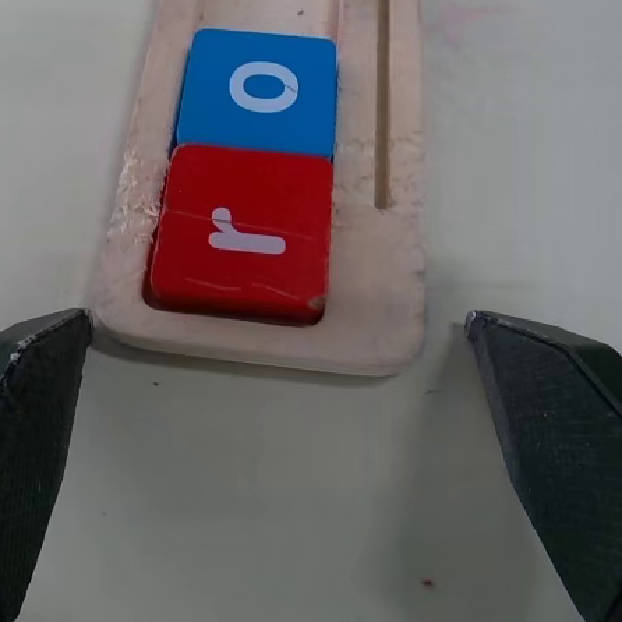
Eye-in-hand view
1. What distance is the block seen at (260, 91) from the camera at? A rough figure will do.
0.11 meters.
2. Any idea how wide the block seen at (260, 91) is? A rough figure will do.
Just about 0.03 meters.
